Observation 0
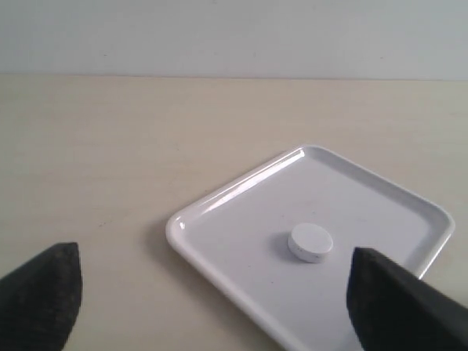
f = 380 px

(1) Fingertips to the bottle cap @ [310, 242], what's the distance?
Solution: roughly 10.1 inches
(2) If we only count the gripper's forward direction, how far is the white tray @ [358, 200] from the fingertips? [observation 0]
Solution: roughly 11.8 inches
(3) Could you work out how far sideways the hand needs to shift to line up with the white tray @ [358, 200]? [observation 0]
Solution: right by 6.3 inches
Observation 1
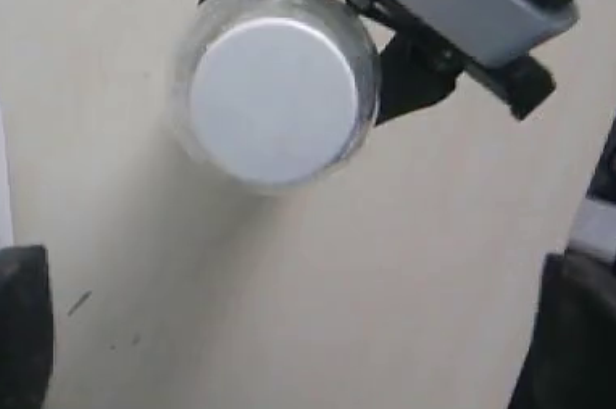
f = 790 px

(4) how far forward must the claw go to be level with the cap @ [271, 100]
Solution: roughly 3.0 inches
